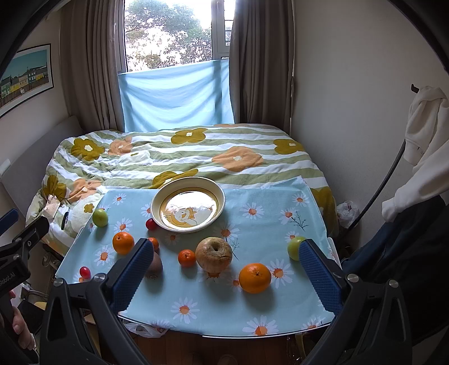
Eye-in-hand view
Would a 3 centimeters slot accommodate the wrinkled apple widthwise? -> no
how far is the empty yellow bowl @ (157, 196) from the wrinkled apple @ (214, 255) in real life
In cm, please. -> 25.9 centimeters
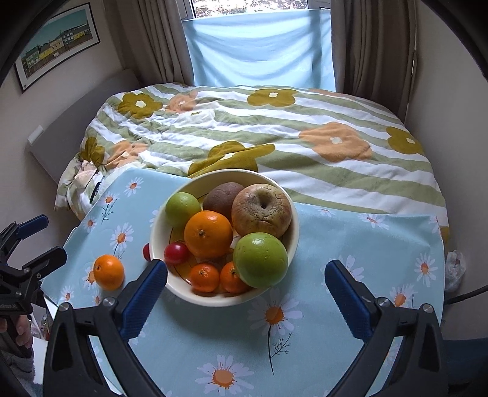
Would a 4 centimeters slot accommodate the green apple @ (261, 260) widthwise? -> no
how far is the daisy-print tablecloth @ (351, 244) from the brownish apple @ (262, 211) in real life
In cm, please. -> 13.9 centimeters
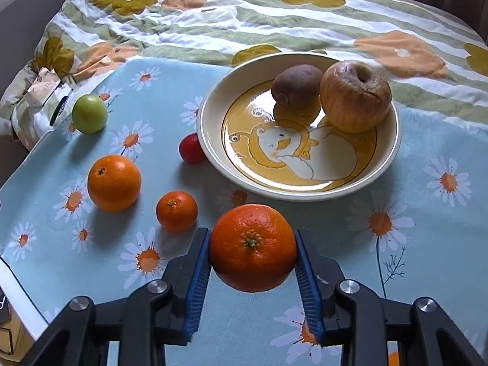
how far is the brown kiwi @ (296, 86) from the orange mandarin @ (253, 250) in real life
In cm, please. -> 20.2 centimeters
